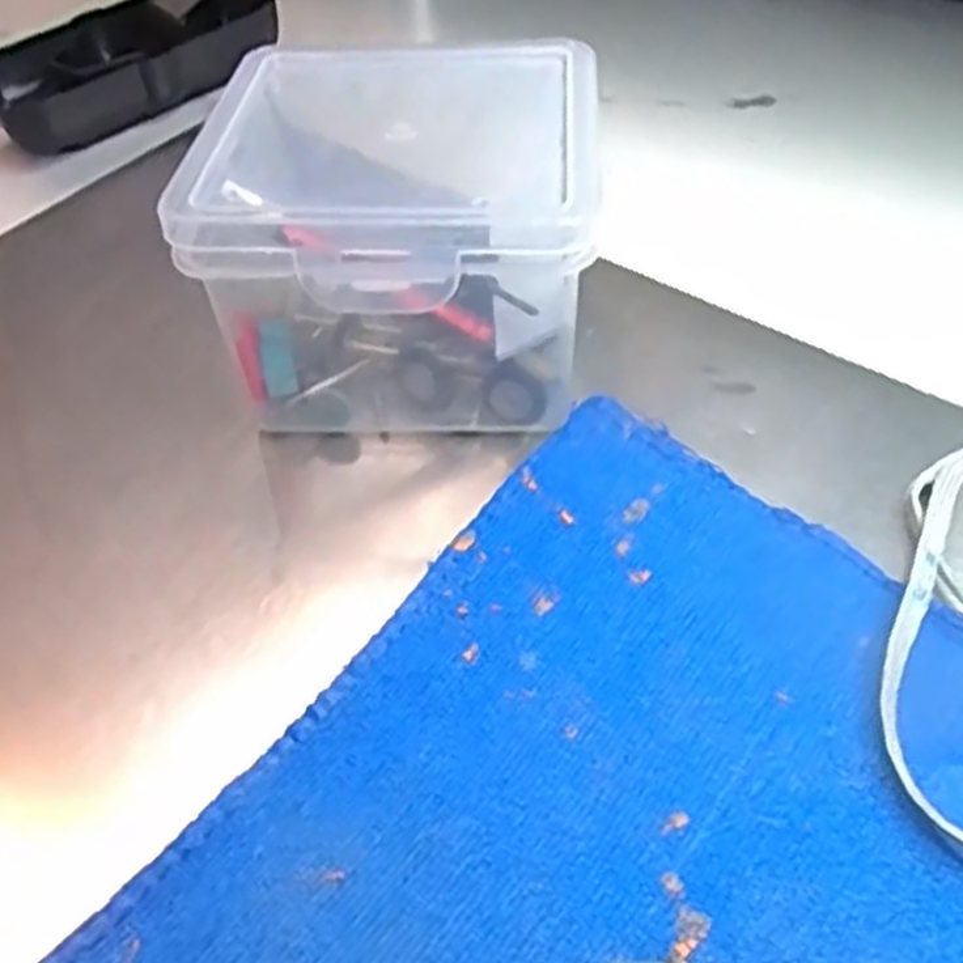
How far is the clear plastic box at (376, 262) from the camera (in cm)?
23.7
